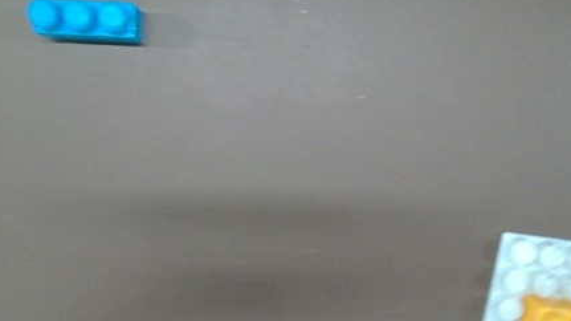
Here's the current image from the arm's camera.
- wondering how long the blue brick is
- 9.9cm
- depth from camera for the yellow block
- 50.1cm
